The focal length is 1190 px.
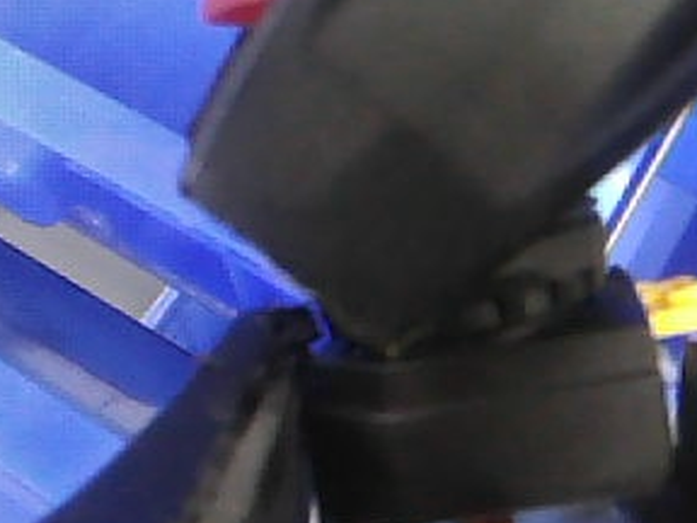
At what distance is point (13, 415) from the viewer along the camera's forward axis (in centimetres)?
25.0

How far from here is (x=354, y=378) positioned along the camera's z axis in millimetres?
110

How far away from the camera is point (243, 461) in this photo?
97 mm

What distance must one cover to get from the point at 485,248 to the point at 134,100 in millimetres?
363

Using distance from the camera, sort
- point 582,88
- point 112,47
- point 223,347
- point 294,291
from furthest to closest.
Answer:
point 112,47
point 294,291
point 223,347
point 582,88

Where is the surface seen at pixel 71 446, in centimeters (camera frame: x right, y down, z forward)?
(-5.3, 3.5, 24.7)

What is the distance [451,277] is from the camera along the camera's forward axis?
10.2cm

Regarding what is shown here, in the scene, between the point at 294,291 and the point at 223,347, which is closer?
the point at 223,347

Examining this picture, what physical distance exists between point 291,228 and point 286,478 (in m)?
0.023

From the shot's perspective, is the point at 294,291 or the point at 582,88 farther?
the point at 294,291

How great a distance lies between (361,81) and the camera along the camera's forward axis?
93 millimetres

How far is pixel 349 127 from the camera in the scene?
3.79 inches

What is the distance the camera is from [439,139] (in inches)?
3.70

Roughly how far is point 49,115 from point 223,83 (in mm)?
182

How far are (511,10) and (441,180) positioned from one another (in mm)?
16

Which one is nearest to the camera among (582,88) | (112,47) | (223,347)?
(582,88)

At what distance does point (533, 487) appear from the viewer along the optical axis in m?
0.108

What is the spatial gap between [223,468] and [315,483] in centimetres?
2.5

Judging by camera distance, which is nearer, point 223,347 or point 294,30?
point 294,30

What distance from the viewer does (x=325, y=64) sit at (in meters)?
0.094

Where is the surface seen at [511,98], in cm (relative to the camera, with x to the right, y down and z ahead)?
(1.3, -1.3, 9.1)

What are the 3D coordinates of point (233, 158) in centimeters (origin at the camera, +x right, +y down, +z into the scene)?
(-1.0, -0.9, 10.2)
